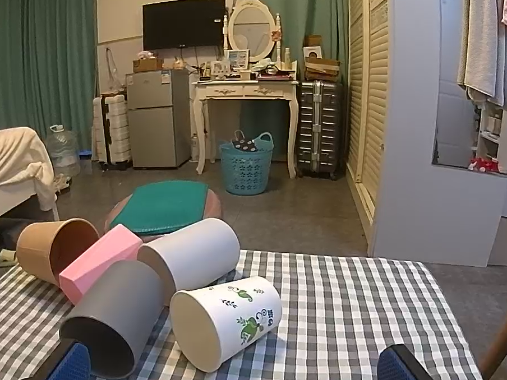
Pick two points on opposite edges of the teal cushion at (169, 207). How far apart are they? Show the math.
Real span ~ 18.4 cm
Edges: (122, 210), (205, 205)
Span in the image = sqrt((205 - 122)**2 + (210 - 205)**2) = 83 px
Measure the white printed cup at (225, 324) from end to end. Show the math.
Real span ~ 9.6 cm
Edges: (173, 335), (281, 314)
Span in the image = sqrt((281 - 173)**2 + (335 - 314)**2) = 110 px
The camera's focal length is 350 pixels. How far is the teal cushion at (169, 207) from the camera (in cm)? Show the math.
Distance from the camera = focal length * real span / span in the image = 350 * 18.4 / 83 = 77.6 cm
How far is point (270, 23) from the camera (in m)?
2.281
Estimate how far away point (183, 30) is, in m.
2.460
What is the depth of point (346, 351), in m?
0.290
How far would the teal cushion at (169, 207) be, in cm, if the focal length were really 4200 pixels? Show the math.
Distance from the camera = focal length * real span / span in the image = 4200 * 18.4 / 83 = 931.1 cm
